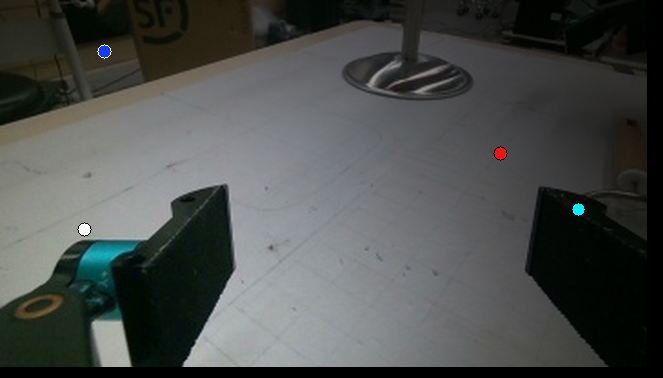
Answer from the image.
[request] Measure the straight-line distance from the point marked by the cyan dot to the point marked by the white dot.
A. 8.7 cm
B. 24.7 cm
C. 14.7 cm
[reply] B
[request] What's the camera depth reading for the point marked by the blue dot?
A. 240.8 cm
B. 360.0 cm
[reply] A
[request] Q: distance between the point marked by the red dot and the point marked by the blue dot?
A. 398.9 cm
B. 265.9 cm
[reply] B
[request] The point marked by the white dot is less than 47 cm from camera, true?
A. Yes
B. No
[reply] A
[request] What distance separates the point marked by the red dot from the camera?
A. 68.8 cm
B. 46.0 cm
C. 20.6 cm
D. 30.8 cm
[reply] D
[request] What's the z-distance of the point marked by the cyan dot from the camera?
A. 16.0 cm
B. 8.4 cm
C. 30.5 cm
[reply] B
